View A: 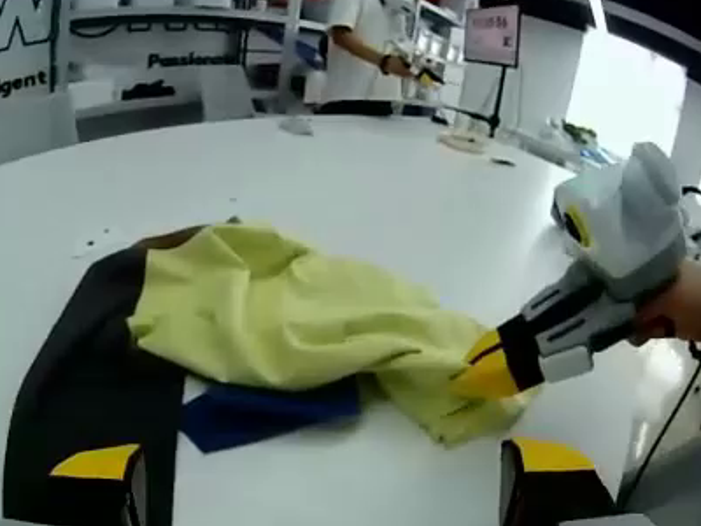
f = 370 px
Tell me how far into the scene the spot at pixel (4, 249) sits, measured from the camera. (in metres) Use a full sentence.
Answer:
From where the picture was taken, the spot at pixel (4, 249) is about 0.326 metres away.
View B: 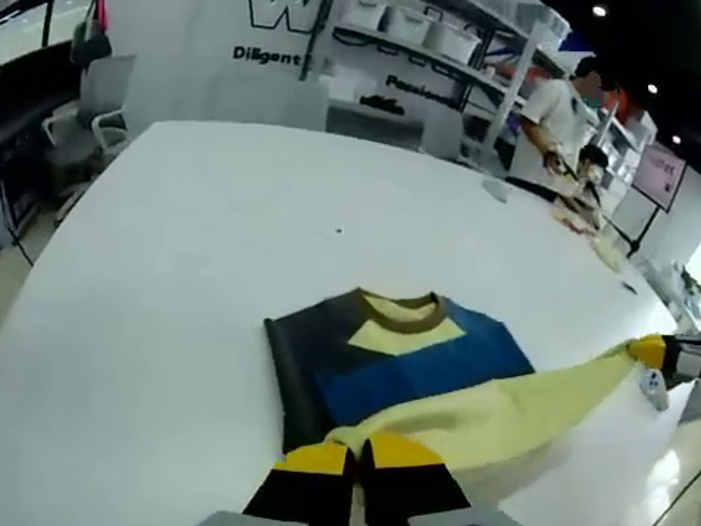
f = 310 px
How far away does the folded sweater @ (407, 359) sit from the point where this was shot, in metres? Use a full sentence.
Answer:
The distance between the lens and the folded sweater @ (407, 359) is 0.337 metres.
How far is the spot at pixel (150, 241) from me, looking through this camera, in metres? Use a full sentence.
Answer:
Looking through the camera, the spot at pixel (150, 241) is about 0.375 metres away.
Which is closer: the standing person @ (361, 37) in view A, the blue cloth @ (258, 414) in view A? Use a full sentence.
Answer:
The nearer to the camera, of the standing person @ (361, 37) in view A and the blue cloth @ (258, 414) in view A, is the blue cloth.
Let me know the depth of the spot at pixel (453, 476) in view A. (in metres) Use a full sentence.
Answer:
The distance between the lens and the spot at pixel (453, 476) in view A is 0.221 metres.
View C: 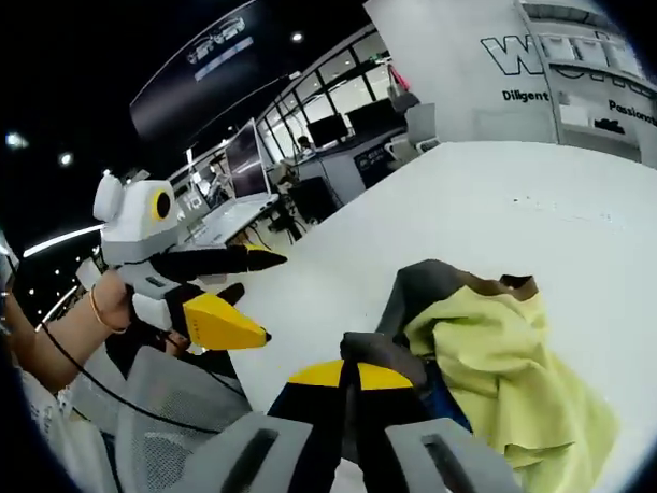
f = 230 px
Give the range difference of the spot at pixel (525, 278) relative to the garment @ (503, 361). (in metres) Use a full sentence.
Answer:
The spot at pixel (525, 278) sits deeper in the scene than the garment @ (503, 361), by 0.074 metres.
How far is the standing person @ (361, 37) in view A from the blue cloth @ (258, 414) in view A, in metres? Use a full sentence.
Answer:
The standing person @ (361, 37) in view A and the blue cloth @ (258, 414) in view A are 1.599 metres apart.
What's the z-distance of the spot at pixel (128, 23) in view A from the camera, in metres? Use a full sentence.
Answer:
Judging by eye, the spot at pixel (128, 23) in view A is 1.824 metres from the camera.
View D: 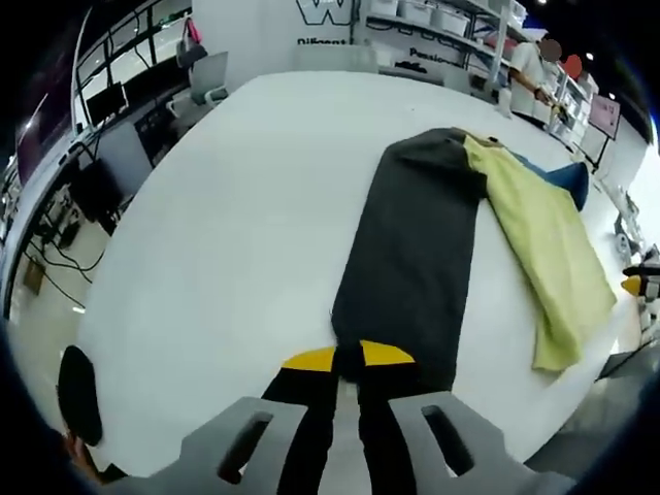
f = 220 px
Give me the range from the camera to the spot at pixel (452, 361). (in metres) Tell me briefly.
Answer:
The depth of the spot at pixel (452, 361) is 0.117 metres.
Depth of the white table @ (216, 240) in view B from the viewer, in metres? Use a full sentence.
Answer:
The camera is separated from the white table @ (216, 240) in view B by 0.415 metres.
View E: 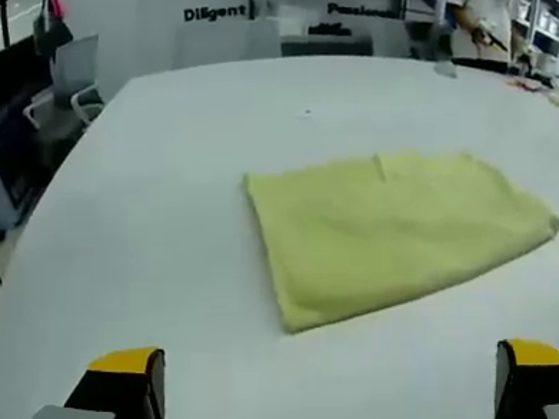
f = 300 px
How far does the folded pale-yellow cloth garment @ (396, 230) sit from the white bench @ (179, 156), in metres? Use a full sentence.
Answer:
Taking depth into account, the white bench @ (179, 156) and the folded pale-yellow cloth garment @ (396, 230) are 0.327 metres apart.
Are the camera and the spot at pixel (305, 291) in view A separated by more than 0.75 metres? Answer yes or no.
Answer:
no
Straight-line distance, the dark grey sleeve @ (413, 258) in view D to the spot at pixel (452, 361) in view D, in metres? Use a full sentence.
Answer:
The estimated distance from the spot at pixel (452, 361) in view D to the dark grey sleeve @ (413, 258) in view D is 0.085 metres.
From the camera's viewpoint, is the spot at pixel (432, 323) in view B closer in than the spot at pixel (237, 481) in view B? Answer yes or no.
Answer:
no
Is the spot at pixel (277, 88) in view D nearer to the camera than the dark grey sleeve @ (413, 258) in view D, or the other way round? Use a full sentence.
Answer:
Depth-wise, of the dark grey sleeve @ (413, 258) in view D and the spot at pixel (277, 88) in view D, the nearer is the dark grey sleeve @ (413, 258) in view D.
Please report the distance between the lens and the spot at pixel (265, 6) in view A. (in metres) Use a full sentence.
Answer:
The spot at pixel (265, 6) in view A is at a depth of 2.155 metres.
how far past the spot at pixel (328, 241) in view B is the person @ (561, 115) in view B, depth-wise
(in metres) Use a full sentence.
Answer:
The difference in camera distance, the person @ (561, 115) in view B minus the spot at pixel (328, 241) in view B, is 0.657 metres.
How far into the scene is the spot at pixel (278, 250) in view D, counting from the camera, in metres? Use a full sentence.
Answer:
The picture puts the spot at pixel (278, 250) in view D at a depth of 0.166 metres.
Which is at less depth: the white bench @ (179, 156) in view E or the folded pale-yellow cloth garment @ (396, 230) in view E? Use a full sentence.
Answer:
Between the white bench @ (179, 156) in view E and the folded pale-yellow cloth garment @ (396, 230) in view E, the one that comes first in depth is the folded pale-yellow cloth garment.
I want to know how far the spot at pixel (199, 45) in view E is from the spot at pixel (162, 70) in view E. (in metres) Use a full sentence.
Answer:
The distance of the spot at pixel (199, 45) in view E from the spot at pixel (162, 70) in view E is about 1.572 metres.
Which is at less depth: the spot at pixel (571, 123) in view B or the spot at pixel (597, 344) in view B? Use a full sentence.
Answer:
Comparing how far the spot at pixel (571, 123) in view B and the spot at pixel (597, 344) in view B are from the camera, the nearer is the spot at pixel (597, 344) in view B.
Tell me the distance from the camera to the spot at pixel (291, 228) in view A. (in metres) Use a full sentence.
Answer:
The spot at pixel (291, 228) in view A has a depth from the camera of 0.490 metres.
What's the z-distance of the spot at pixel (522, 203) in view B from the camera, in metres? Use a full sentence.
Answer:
The distance between the lens and the spot at pixel (522, 203) in view B is 1.099 metres.
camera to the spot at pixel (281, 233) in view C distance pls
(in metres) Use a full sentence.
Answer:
The spot at pixel (281, 233) in view C appears at a camera distance of 3.385 metres.
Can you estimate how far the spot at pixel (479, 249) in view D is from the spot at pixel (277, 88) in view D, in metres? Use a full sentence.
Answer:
The spot at pixel (277, 88) in view D and the spot at pixel (479, 249) in view D sit about 0.653 metres from each other.
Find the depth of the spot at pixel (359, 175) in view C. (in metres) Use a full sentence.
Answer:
The distance from the camera to the spot at pixel (359, 175) in view C is 2.178 metres.
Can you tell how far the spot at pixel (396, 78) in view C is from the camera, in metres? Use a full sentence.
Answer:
The spot at pixel (396, 78) in view C sits 1.954 metres from the camera.
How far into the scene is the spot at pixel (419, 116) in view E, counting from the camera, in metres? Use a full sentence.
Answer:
The camera sees the spot at pixel (419, 116) in view E at a depth of 0.558 metres.
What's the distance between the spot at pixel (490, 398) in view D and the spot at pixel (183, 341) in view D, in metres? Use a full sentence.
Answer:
The 3D distance between the spot at pixel (490, 398) in view D and the spot at pixel (183, 341) in view D comes to 0.222 metres.
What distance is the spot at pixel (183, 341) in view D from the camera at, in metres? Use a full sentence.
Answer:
Along the camera's viewing axis, the spot at pixel (183, 341) in view D is 0.117 metres out.
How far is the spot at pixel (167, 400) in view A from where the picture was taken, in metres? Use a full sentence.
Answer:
The spot at pixel (167, 400) in view A is at a depth of 0.225 metres.
